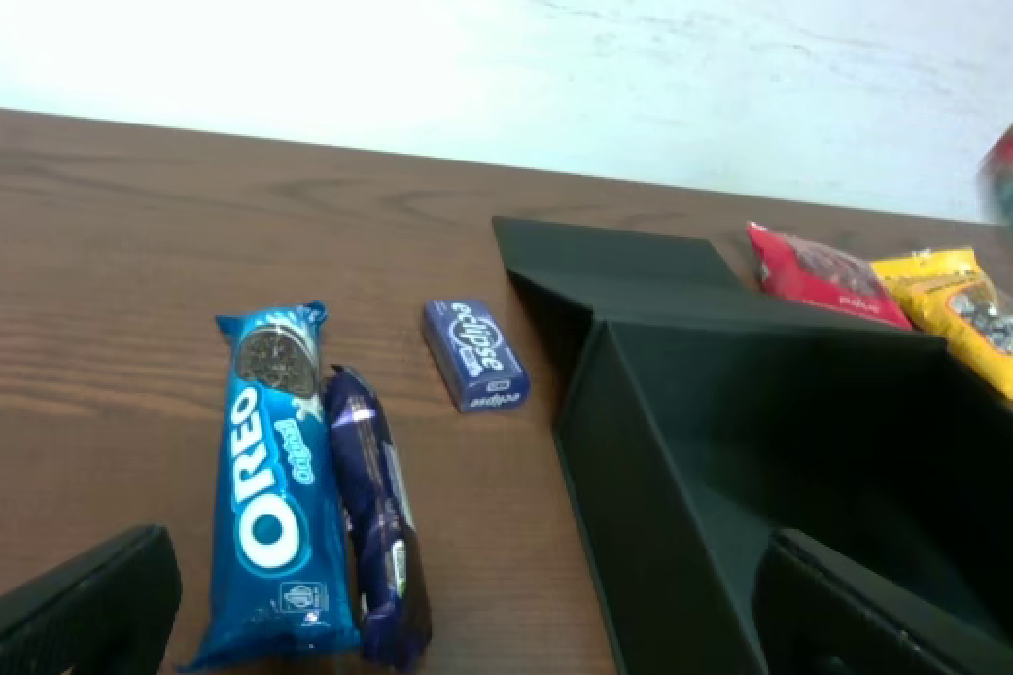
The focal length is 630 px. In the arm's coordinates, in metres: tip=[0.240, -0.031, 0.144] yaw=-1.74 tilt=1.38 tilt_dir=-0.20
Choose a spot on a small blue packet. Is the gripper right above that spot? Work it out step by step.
Small blue packet: pixel (282, 611)
Where the gripper would land: below the image
Offset right in the image ~ -0.038 m
Offset up in the image ~ 0.056 m
Image right, in the arm's axes = (cos(yaw), sin(yaw)) = (cos(-1.74), sin(-1.74)) = (-0.168, -0.986)
Image up, in the arm's axes = (-sin(yaw), cos(yaw)) = (0.986, -0.168)
Move = offset right * image right + offset up * image up = -0.038 * (-0.168, -0.986) + 0.056 * (0.986, -0.168) = (0.062, 0.028) m
New position = tip + move = (0.240, -0.031) + (0.062, 0.028) = (0.302, -0.003) m
Length of the move = sqrt(0.062**2 + 0.028**2) = 0.068 m
Lined up (within 0.02 m)? 0.068 >= 0.02, so no
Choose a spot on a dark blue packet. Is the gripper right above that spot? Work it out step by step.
Dark blue packet: pixel (393, 623)
Where the gripper would land: below the image
Offset right in the image ~ 0.000 m
Offset up in the image ~ 0.059 m
Image right, in the arm's axes = (cos(yaw), sin(yaw)) = (cos(-1.74), sin(-1.74)) = (-0.168, -0.986)
Image up, in the arm's axes = (-sin(yaw), cos(yaw)) = (0.986, -0.168)
Move = offset right * image right + offset up * image up = 0.000 * (-0.168, -0.986) + 0.059 * (0.986, -0.168) = (0.058, -0.010) m
New position = tip + move = (0.240, -0.031) + (0.058, -0.010) = (0.298, -0.041) m
Length of the move = sqrt(0.058**2 + (-0.010)**2) = 0.059 m
Lined up (within 0.02 m)? 0.059 >= 0.02, so no
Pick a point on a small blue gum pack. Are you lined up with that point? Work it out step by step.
Small blue gum pack: pixel (477, 358)
Where the gripper would land: below the image
Offset right in the image ~ 0.031 m
Offset up in the image ~ 0.213 m
Image right, in the arm's axes = (cos(yaw), sin(yaw)) = (cos(-1.74), sin(-1.74)) = (-0.168, -0.986)
Image up, in the arm's axes = (-sin(yaw), cos(yaw)) = (0.986, -0.168)
Move = offset right * image right + offset up * image up = 0.031 * (-0.168, -0.986) + 0.213 * (0.986, -0.168) = (0.205, -0.066) m
New position = tip + move = (0.240, -0.031) + (0.205, -0.066) = (0.445, -0.097) m
Length of the move = sqrt(0.205**2 + (-0.066)**2) = 0.215 m
Lined up (within 0.02 m)? 0.215 >= 0.02, so no
